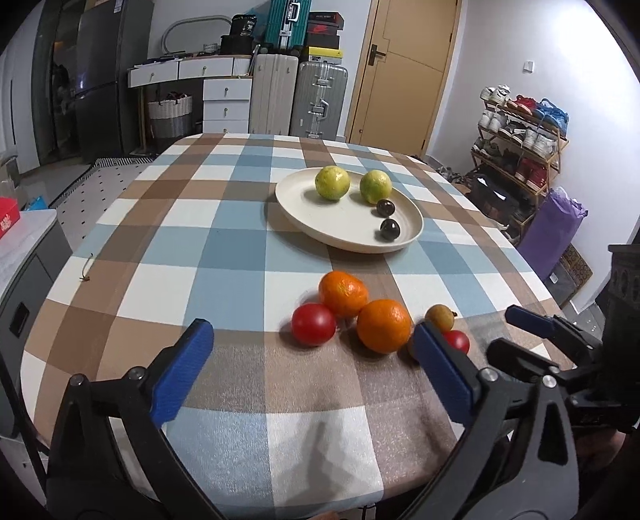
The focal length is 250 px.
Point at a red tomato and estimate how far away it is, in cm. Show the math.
Pixel: (312, 320)
Edge pixels: (291, 324), (336, 324)
Apparent size = 336 - 291 = 45 px
Actual size ≈ 3.1 cm
Distance from the camera = focal length × actual size / apparent size = 250 × 3.1 / 45 = 17.2 cm
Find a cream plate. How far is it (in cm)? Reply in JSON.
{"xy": [347, 224], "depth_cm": 30.6}
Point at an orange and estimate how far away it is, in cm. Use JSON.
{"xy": [385, 324], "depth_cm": 15.8}
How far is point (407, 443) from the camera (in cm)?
11.9
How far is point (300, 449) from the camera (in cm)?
11.3
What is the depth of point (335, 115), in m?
1.576
